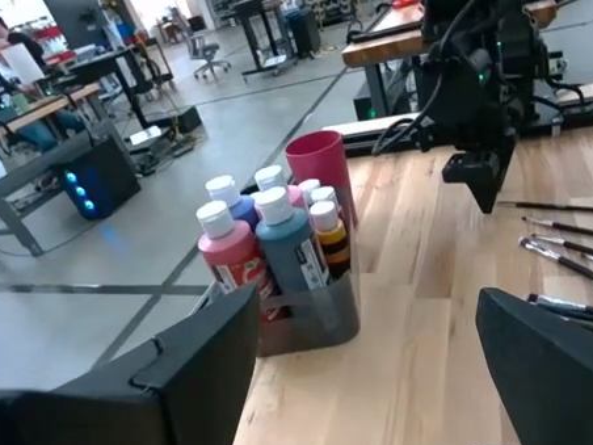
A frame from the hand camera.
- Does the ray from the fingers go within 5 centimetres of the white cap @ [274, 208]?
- No.
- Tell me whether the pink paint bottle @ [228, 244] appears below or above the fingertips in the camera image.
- The pink paint bottle @ [228, 244] appears above the fingertips in the camera image.
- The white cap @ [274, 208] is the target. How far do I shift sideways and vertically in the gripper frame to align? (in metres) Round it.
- Shift 0.06 metres left and 0.04 metres down.
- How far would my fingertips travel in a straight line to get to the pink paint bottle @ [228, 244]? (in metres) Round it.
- 0.28 metres away.
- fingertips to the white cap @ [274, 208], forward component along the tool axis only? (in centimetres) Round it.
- About 25 centimetres, forward only.
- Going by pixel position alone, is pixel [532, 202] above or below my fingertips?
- Pixel [532, 202] appears above the fingertips in the picture.
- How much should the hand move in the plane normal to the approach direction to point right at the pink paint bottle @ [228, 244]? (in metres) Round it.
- Go 0.10 metres left and 0.07 metres down.
